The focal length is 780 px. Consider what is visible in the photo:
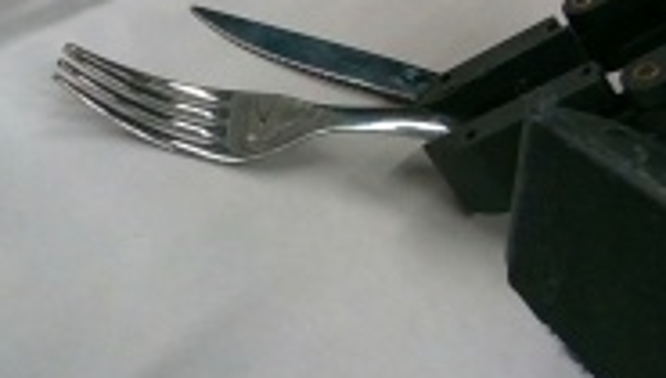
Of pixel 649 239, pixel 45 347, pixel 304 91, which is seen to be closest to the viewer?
pixel 649 239

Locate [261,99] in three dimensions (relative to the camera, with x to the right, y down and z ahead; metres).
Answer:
(-0.018, -0.023, 0.197)

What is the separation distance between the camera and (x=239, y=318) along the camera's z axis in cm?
16.6

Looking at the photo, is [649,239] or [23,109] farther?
[23,109]

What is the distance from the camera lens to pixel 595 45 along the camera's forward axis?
20.0cm

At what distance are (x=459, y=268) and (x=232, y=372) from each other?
0.063 metres

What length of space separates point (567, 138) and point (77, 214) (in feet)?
0.387

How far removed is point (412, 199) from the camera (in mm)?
203

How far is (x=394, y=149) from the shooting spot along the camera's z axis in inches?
8.40

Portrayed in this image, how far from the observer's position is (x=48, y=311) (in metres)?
0.152

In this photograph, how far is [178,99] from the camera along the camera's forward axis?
0.195 m

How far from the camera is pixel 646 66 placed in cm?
16.9

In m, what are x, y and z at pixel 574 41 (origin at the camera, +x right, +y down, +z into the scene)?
(0.057, -0.036, 0.200)

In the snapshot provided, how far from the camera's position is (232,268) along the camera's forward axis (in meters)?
0.174

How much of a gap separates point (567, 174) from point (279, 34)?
156 mm

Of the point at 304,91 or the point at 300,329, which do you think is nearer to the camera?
the point at 300,329

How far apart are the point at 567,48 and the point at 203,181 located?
0.308 feet

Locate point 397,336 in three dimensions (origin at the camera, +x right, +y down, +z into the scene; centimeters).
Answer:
(1.3, 3.1, 17.7)

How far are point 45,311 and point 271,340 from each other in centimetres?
4.7

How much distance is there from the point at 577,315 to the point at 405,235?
4.29 inches

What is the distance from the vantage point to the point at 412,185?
0.679 feet

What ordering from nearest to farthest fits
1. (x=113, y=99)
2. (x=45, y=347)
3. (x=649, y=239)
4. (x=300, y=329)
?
(x=649, y=239), (x=45, y=347), (x=300, y=329), (x=113, y=99)
